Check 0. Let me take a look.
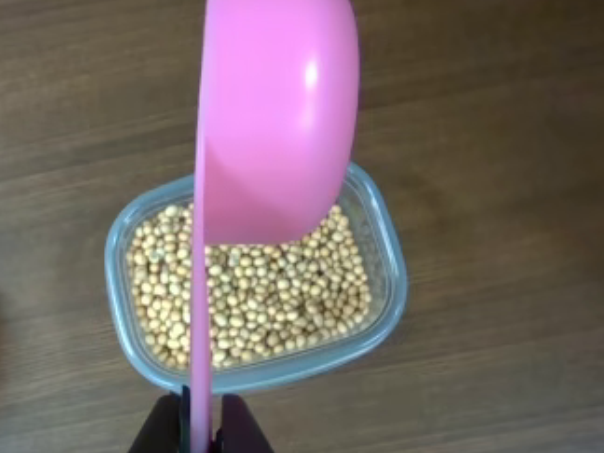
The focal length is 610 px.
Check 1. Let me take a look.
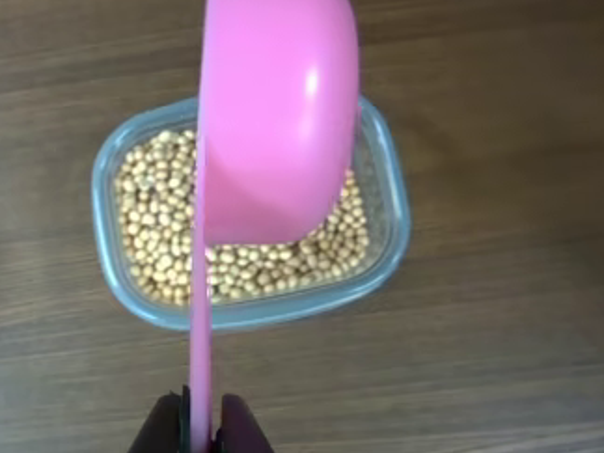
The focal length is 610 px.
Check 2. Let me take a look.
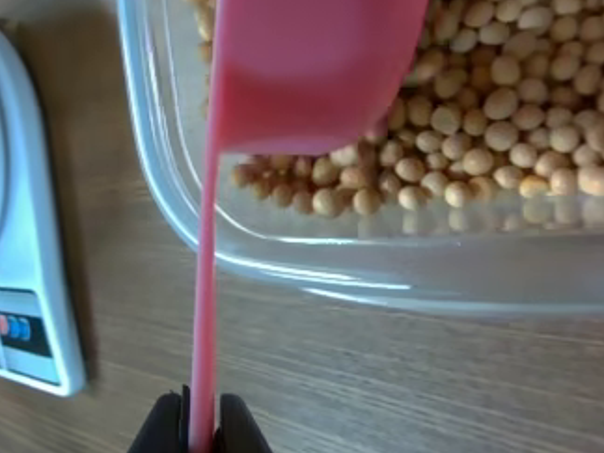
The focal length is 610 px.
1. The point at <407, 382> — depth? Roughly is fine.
About 201 millimeters.
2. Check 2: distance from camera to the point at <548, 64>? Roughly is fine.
139 millimeters, roughly.
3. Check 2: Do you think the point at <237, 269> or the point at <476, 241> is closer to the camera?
Looks like the point at <476, 241>.
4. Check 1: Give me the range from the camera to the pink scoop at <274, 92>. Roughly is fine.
Depth: 112 millimeters.
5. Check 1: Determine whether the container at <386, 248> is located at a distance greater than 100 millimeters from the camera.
Yep.
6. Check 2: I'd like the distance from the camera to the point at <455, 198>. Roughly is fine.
Somewhere near 138 millimeters.
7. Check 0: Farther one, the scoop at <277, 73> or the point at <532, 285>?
The point at <532, 285> lies farther out.
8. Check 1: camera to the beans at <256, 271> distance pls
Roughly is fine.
I'd estimate 326 millimeters.
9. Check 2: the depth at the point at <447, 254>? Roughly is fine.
Roughly 117 millimeters.
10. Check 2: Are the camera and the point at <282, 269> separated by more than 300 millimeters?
Nope.
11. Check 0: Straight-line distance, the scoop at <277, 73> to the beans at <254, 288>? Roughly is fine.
Best guess: 255 millimeters.
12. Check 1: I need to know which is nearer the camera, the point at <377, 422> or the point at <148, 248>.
Looks like the point at <148, 248>.
